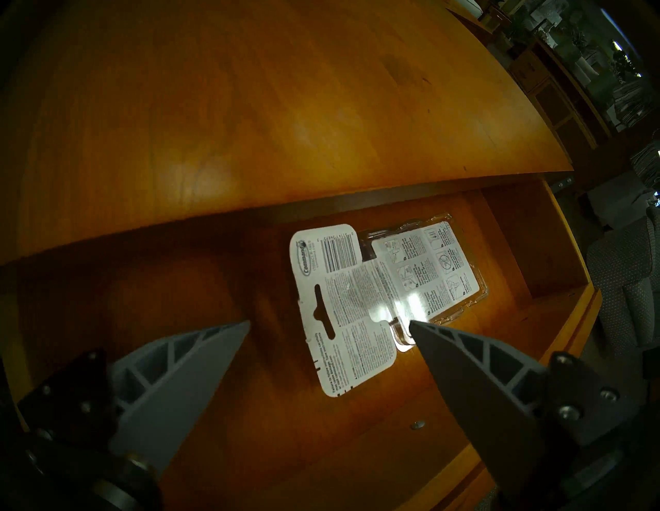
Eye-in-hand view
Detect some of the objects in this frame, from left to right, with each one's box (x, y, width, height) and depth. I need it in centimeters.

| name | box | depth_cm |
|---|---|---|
| wooden cabinet | [0, 0, 599, 511] | 7.0 |
| wooden drawer | [2, 176, 592, 335] | 14.0 |
| white blister package | [290, 224, 107, 173] | 15.8 |
| white blister package | [372, 220, 111, 116] | 19.5 |
| wooden drawer | [509, 49, 40, 44] | 201.6 |

